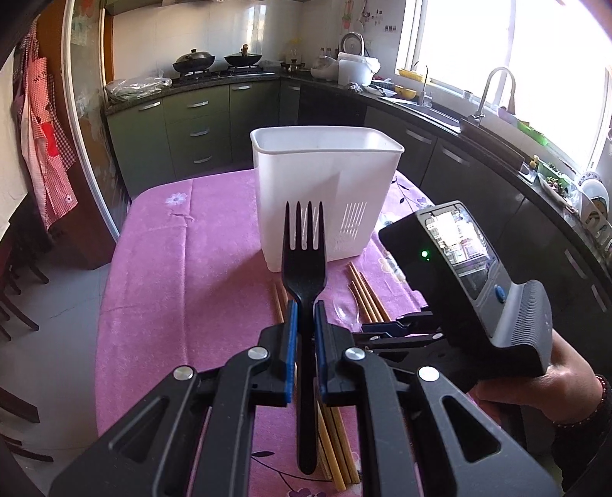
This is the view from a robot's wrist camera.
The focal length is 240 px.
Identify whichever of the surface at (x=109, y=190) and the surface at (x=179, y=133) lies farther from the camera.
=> surface at (x=179, y=133)
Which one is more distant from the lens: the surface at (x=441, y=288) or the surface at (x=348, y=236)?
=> surface at (x=348, y=236)
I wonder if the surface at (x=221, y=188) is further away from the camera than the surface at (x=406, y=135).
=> no
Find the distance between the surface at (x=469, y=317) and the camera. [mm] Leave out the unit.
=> 92
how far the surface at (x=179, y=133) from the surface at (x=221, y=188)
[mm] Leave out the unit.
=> 1362
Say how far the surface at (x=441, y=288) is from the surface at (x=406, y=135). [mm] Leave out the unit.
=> 970
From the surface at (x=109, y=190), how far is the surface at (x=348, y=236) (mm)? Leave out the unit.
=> 1439
